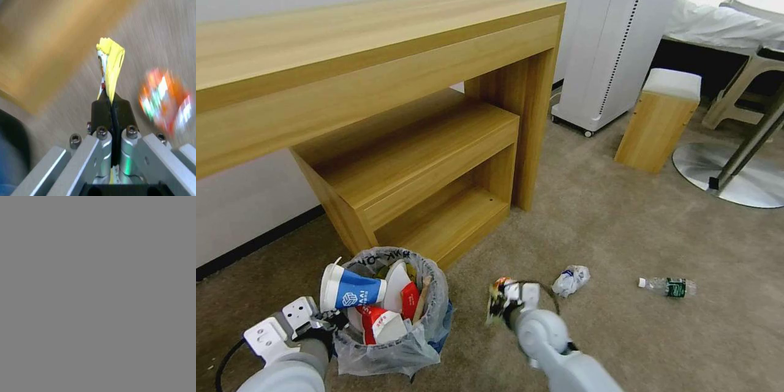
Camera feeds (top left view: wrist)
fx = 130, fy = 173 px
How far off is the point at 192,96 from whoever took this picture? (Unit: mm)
about 346 millimeters
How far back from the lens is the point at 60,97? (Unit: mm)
about 440 millimeters
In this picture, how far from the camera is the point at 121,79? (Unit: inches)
about 17.0 inches
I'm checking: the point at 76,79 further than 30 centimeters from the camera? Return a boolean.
true
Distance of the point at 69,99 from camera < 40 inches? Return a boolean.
true
